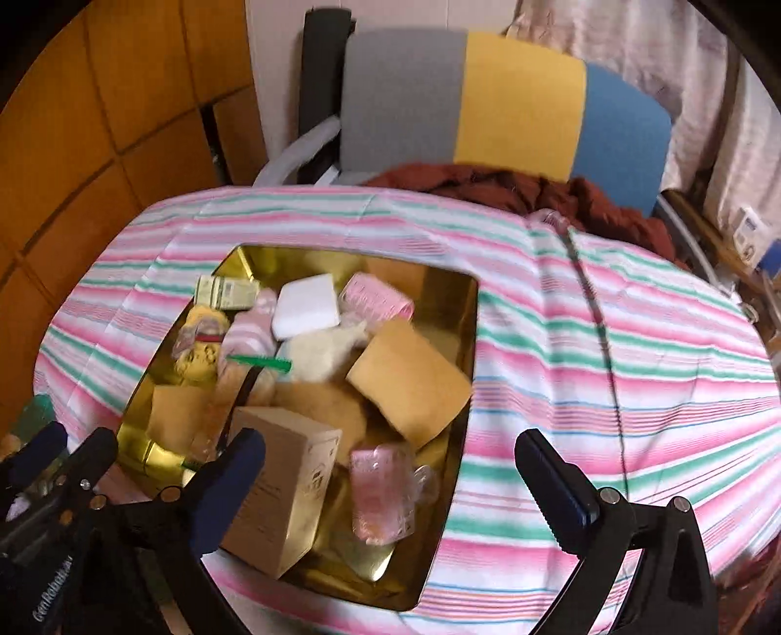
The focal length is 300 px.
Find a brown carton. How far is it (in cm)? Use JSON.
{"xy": [281, 494], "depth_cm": 12.9}
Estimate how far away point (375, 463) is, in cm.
17.2
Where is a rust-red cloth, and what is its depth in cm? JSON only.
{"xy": [513, 188], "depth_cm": 57.4}
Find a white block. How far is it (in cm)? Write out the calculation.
Position in the image: (305, 306)
Edge pixels: (273, 315), (337, 298)
Size in the image = √((337 − 273)² + (315 − 298)²) = 66 px
Physical size ≈ 5.9 cm
Distance = focal length × physical size / size in the image = 300 × 5.9 / 66 = 26.8 cm
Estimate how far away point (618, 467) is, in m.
0.202
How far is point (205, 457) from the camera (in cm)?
17.2
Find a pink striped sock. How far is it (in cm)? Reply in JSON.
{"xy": [249, 332], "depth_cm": 23.5}
